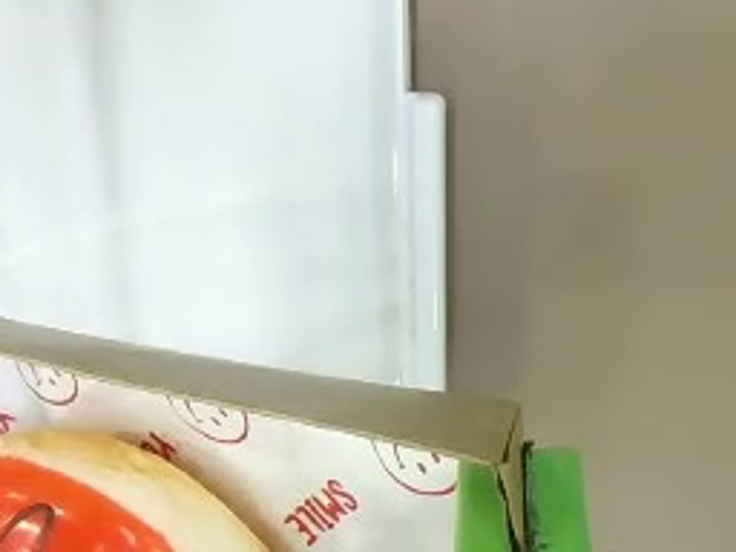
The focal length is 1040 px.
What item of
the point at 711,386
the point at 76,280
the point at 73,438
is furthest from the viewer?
the point at 76,280

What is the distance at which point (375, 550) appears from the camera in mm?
165

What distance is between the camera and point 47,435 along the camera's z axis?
7.14 inches

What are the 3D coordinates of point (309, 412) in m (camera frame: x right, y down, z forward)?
(-0.009, 0.021, 0.160)

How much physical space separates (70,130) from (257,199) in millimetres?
97

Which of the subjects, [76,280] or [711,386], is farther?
[76,280]

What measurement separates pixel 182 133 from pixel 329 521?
31.6cm

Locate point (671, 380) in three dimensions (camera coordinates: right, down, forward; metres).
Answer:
(0.135, 0.048, 0.451)

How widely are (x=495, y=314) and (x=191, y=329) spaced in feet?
0.477

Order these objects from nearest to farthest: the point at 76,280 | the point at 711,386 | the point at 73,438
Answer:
the point at 73,438 → the point at 711,386 → the point at 76,280

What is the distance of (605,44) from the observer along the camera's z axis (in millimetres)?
398

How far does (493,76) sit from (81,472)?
0.287 meters

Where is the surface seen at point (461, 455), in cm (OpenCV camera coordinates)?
(1.2, 2.4, 13.9)

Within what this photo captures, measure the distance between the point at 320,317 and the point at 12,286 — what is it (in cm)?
16.7

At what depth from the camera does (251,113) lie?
0.443 meters

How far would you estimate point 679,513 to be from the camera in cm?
47.8

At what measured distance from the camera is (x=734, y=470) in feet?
1.513

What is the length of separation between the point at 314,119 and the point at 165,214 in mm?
89

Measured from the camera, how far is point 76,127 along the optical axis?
0.470 m

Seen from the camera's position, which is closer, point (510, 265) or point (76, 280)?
point (510, 265)

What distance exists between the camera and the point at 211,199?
46.5 centimetres

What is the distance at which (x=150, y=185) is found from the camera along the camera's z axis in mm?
470
